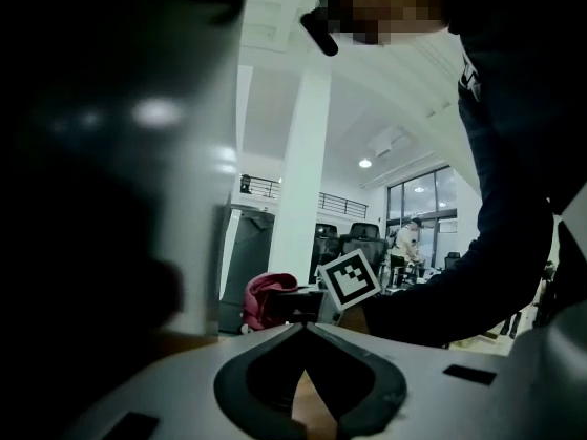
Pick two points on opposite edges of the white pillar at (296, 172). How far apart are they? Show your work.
True size ≈ 21.9 cm
Edge pixels: (283, 171), (321, 176)
Apparent size = sqrt((321 - 283)^2 + (176 - 171)^2) = 38 px
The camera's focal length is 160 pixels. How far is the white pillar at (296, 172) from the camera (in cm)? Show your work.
Distance = focal length * true size / apparent size = 160 * 21.9 / 38 = 92.2 cm
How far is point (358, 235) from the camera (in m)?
1.595
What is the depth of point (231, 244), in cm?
118.4
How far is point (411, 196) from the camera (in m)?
5.369
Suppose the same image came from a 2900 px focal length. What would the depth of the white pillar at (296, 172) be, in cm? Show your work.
Distance = focal length * true size / apparent size = 2900 * 21.9 / 38 = 1671.3 cm
